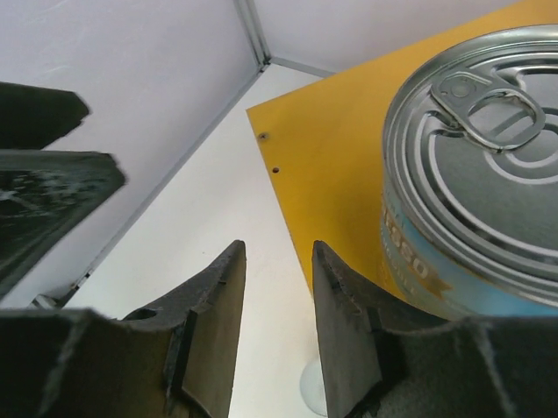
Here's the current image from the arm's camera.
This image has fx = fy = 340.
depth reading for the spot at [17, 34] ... 47.5 cm
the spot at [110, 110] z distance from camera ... 62.6 cm
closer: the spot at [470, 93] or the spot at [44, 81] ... the spot at [470, 93]
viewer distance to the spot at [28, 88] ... 15.8 cm
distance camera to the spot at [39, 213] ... 10.3 cm
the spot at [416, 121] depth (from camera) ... 9.9 cm
